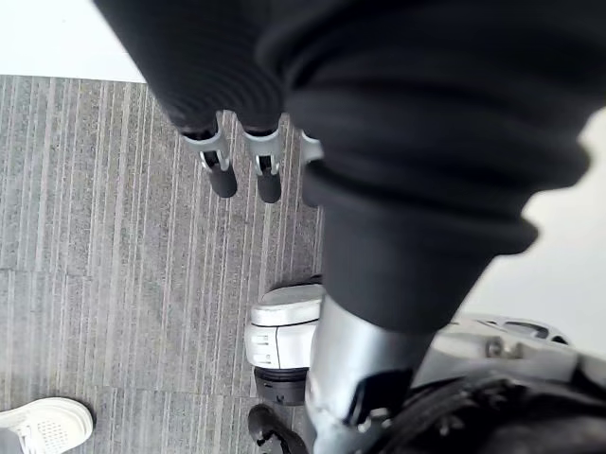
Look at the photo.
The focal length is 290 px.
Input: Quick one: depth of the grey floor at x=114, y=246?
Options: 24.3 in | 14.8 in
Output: 24.3 in
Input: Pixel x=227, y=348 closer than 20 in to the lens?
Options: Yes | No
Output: No
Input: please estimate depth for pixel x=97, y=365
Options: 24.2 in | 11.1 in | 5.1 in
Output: 24.2 in
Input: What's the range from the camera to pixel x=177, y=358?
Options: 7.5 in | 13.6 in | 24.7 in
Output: 24.7 in
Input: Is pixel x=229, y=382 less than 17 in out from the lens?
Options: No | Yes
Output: No
